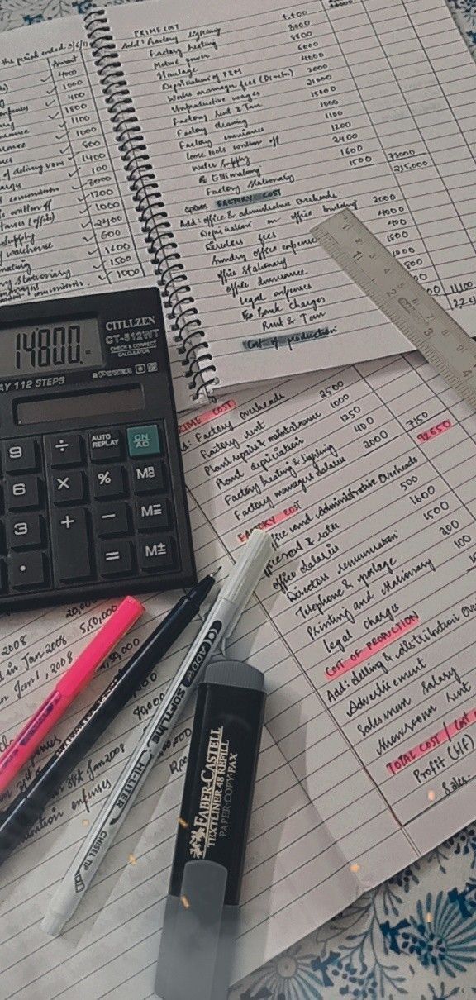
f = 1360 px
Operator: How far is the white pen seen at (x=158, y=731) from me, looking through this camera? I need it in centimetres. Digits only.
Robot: 46.7
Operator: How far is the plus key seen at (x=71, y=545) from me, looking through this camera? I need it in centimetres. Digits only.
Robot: 49.0
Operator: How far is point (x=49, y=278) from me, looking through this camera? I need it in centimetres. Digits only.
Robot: 55.4
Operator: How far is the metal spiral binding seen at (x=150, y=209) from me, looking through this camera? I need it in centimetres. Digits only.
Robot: 56.7
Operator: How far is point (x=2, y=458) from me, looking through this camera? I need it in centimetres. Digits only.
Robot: 50.3
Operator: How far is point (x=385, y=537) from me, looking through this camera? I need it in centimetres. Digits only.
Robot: 50.3
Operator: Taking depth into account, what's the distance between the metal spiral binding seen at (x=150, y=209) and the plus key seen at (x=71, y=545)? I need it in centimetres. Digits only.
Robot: 15.9
